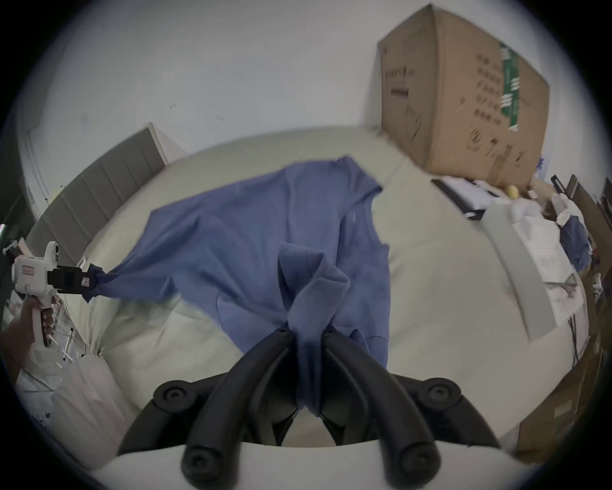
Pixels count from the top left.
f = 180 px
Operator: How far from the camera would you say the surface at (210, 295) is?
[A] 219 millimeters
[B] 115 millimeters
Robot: A
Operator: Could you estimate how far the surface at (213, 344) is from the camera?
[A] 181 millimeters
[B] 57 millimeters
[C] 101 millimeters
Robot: A
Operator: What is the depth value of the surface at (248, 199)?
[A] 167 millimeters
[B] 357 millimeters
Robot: B
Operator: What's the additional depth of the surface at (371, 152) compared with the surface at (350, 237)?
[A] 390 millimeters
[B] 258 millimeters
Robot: B
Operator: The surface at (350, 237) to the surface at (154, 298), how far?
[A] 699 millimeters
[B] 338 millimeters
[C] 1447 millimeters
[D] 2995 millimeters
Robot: B
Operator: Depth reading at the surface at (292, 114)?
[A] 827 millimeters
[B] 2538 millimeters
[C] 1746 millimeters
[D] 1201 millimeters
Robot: A
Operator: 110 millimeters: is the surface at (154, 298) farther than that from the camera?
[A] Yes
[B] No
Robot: A
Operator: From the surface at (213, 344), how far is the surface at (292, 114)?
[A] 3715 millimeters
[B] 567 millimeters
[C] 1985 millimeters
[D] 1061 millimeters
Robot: D
